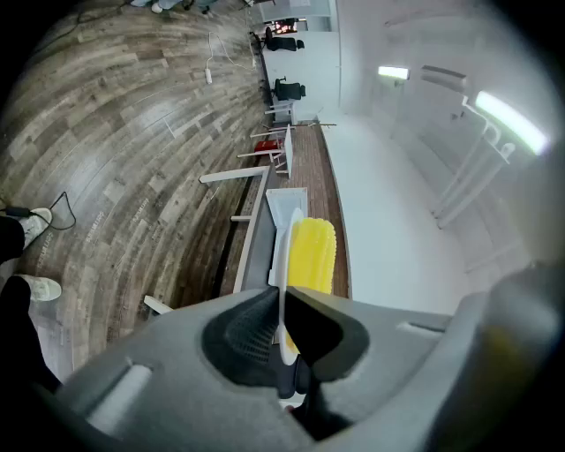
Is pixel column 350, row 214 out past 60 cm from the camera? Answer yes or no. yes
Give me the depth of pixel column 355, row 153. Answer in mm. 2020 mm
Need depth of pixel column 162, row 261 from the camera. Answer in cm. 77.5 cm
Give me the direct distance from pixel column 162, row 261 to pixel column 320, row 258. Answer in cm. 115.6 cm
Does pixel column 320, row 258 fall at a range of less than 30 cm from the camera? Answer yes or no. yes
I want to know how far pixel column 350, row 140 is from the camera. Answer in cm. 227.8 cm
